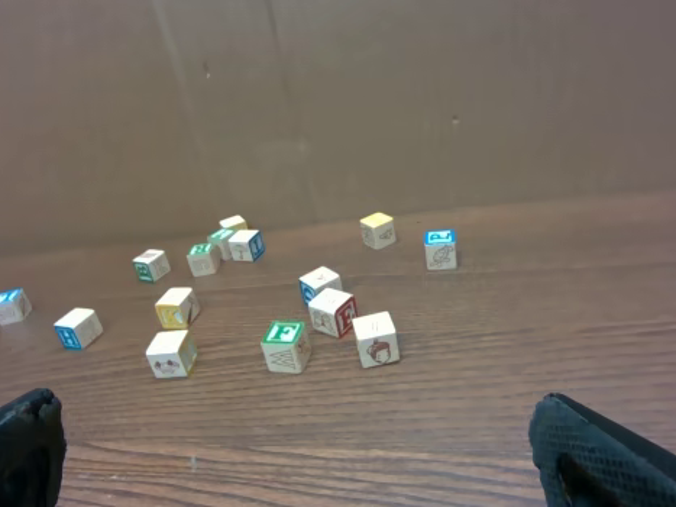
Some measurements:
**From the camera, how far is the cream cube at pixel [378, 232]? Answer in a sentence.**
The estimated depth of the cream cube at pixel [378, 232] from the camera is 21.3 in.

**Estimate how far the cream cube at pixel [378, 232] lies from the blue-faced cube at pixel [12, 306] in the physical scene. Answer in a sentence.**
The estimated distance from the cream cube at pixel [378, 232] to the blue-faced cube at pixel [12, 306] is 17.7 in.

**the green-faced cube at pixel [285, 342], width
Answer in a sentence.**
To fit around the green-faced cube at pixel [285, 342], the fingers should spread 1.5 in.

